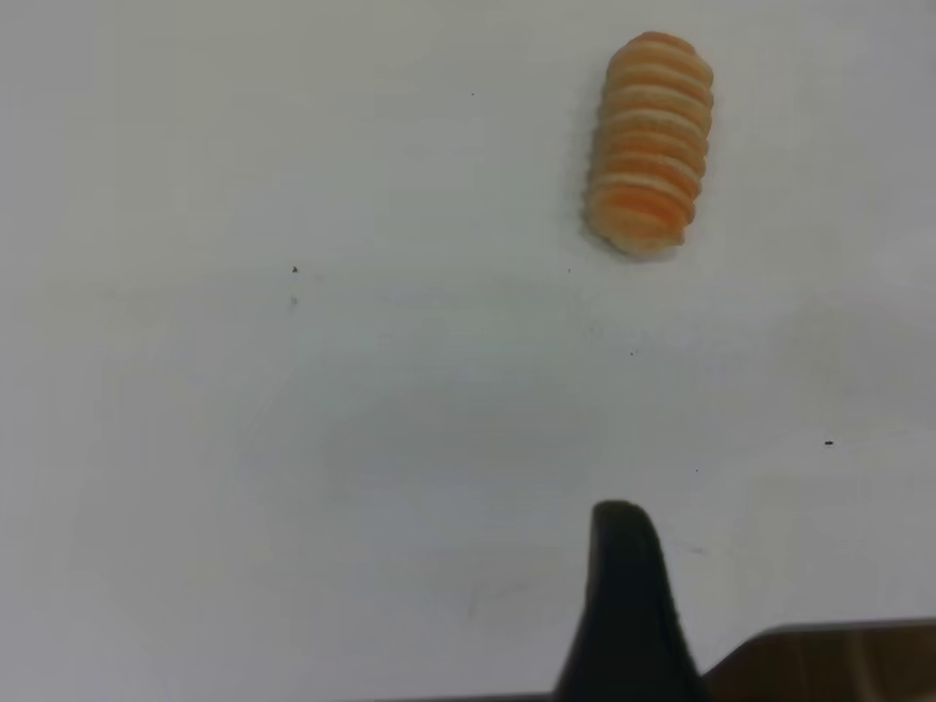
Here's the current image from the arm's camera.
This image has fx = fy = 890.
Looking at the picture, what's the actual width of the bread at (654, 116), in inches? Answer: About 2.5 in, judging by the image.
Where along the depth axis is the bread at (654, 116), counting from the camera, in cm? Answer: The depth is 50.4 cm.
